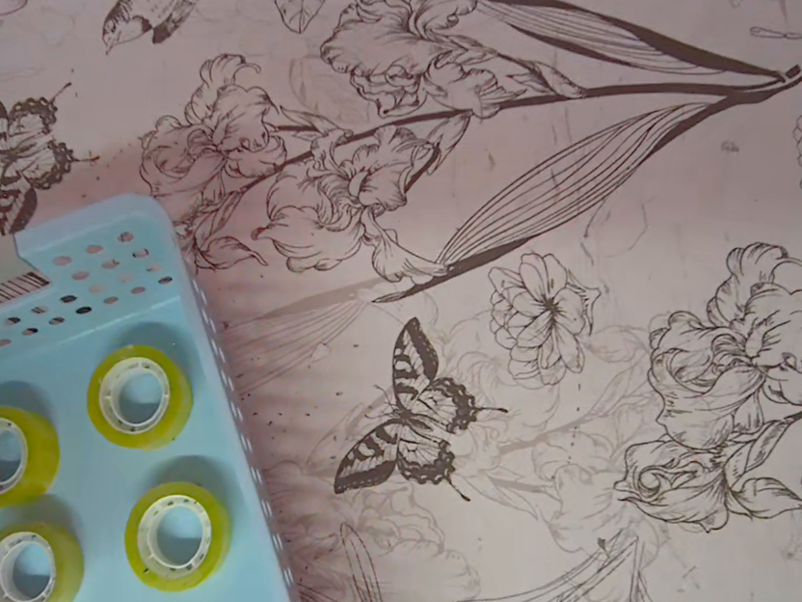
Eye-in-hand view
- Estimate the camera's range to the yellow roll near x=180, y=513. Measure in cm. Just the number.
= 33.4
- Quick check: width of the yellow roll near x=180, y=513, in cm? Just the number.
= 4.9
